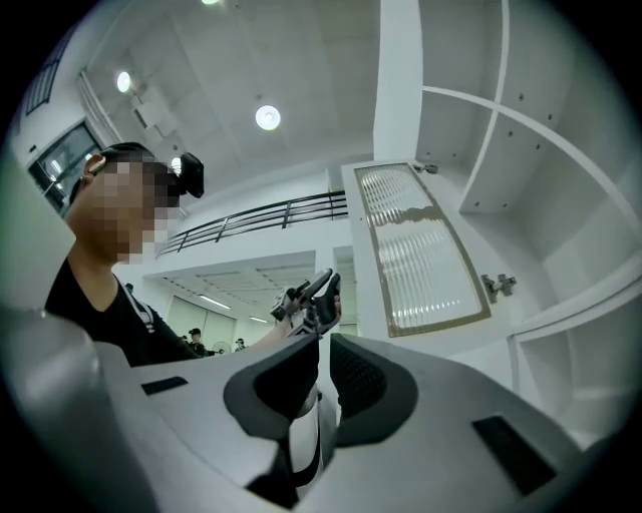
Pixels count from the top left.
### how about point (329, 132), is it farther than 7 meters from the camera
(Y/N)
N

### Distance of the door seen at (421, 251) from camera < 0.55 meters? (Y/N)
Y

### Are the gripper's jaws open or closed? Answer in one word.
Closed

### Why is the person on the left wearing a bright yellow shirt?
The shirt is black, not yellow.

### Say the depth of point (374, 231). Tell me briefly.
About 0.36 meters from the camera.

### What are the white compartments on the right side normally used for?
They are normally used for storing or displaying things.

